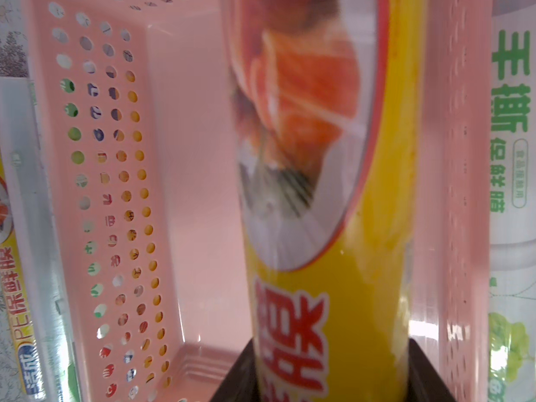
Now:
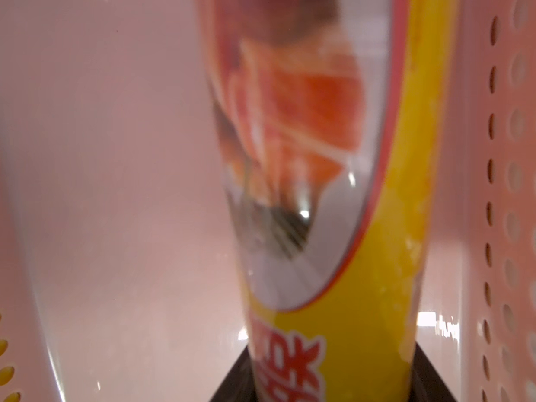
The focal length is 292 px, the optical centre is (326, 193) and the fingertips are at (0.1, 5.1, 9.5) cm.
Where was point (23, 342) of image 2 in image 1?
[162, 247]
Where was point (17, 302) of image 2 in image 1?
[159, 222]
